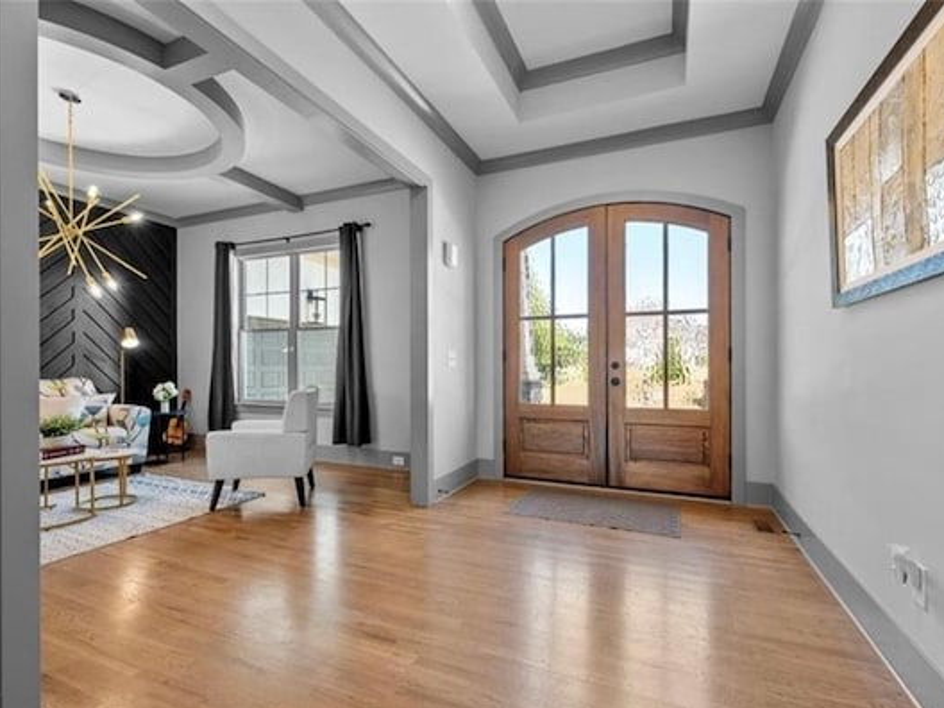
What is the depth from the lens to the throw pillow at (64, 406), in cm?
438.7
